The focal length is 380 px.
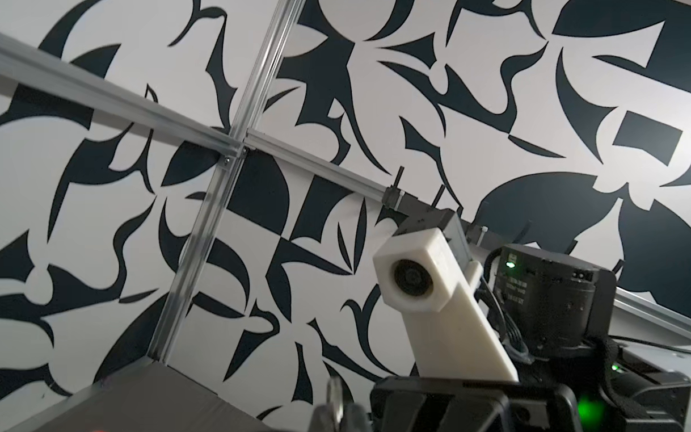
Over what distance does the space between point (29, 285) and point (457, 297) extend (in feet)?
1.669

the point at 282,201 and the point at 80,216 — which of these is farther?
the point at 282,201

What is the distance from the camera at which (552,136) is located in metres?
0.694

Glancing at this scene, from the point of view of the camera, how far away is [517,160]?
27.64 inches

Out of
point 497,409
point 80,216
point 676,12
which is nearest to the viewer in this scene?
point 497,409

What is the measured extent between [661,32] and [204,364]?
1.028 m

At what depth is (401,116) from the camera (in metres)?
0.730

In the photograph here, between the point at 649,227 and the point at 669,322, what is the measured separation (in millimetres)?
150

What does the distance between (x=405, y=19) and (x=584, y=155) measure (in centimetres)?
40.0

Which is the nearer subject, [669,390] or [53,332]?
[669,390]

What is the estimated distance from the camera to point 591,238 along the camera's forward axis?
0.685 m

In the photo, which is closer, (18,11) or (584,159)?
(18,11)

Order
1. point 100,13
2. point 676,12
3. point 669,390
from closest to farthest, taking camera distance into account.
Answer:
1. point 669,390
2. point 100,13
3. point 676,12

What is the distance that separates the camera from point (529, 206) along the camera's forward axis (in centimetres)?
69.9

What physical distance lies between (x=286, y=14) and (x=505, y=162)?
0.498 meters

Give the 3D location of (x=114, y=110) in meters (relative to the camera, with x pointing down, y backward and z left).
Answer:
(-0.113, -0.426, 0.265)

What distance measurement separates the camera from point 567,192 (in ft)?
2.267

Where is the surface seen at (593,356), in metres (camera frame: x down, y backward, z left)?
(0.082, -0.246, -0.155)

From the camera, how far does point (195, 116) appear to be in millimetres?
625

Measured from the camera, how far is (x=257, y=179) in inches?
30.25

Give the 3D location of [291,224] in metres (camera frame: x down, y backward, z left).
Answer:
(0.015, -0.759, 0.108)

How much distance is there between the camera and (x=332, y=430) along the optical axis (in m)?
0.081

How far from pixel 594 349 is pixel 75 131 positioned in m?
0.530
